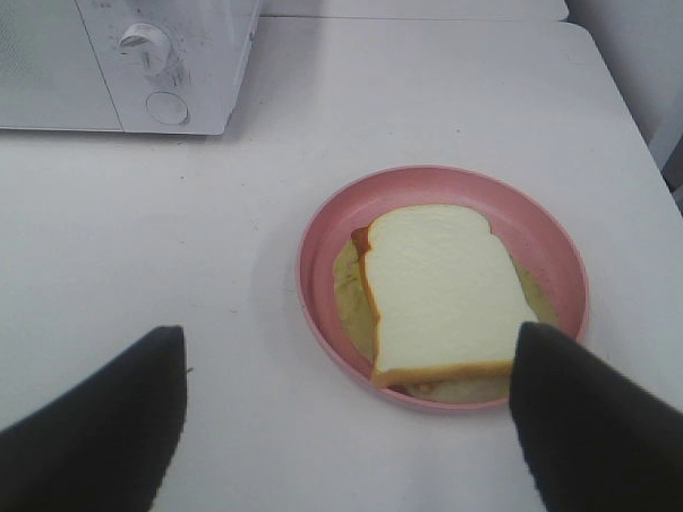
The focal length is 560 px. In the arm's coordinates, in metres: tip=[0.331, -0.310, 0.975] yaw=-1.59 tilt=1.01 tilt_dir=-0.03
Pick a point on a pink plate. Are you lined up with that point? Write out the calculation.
Pink plate: at (329, 223)
Spot straight below the gripper: below the image
Offset right in the image: about -0.006 m
Offset up in the image: about 0.217 m
Image right, in the arm's axes = (cos(yaw), sin(yaw)) = (cos(-1.59), sin(-1.59)) = (-0.019, -1.000)
Image up, in the arm's axes = (-sin(yaw), cos(yaw)) = (1.000, -0.019)
Move = offset right * image right + offset up * image up = -0.006 * (-0.019, -1.000) + 0.217 * (1.000, -0.019) = (0.217, 0.002) m
New position = tip + move = (0.331, -0.310) + (0.217, 0.002) = (0.548, -0.308) m
Length of the move = sqrt(0.217^2 + 0.002^2) = 0.217 m
Lined up (within 0.02 m)? 0.217 >= 0.02, so no
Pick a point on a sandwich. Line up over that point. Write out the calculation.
Sandwich: at (441, 291)
Spot straight below the gripper: below the image
Offset right in the image: about 0.067 m
Offset up in the image: about 0.135 m
Image right, in the arm's axes = (cos(yaw), sin(yaw)) = (cos(-1.59), sin(-1.59)) = (-0.019, -1.000)
Image up, in the arm's axes = (-sin(yaw), cos(yaw)) = (1.000, -0.019)
Move = offset right * image right + offset up * image up = 0.067 * (-0.019, -1.000) + 0.135 * (1.000, -0.019) = (0.134, -0.070) m
New position = tip + move = (0.331, -0.310) + (0.134, -0.070) = (0.465, -0.380) m
Length of the move = sqrt(0.134^2 + (-0.070)^2) = 0.151 m
Already lined up (within 0.02 m)? 0.151 >= 0.02, so no
